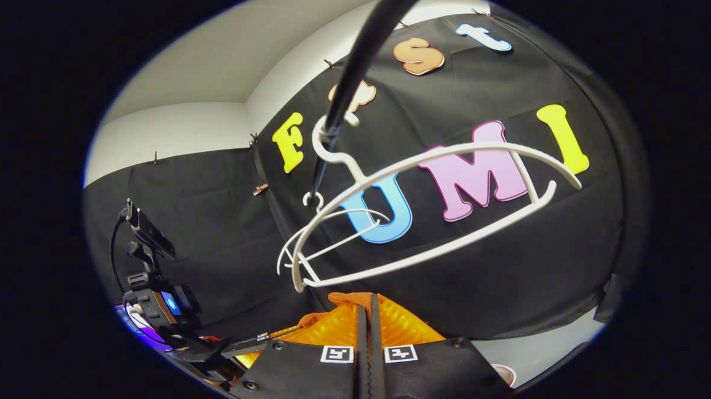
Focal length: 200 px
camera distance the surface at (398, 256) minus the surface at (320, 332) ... 659 millimeters
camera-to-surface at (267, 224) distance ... 1095 millimeters
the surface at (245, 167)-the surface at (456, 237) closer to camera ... The surface at (456, 237)
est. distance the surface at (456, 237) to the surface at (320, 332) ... 648 millimeters
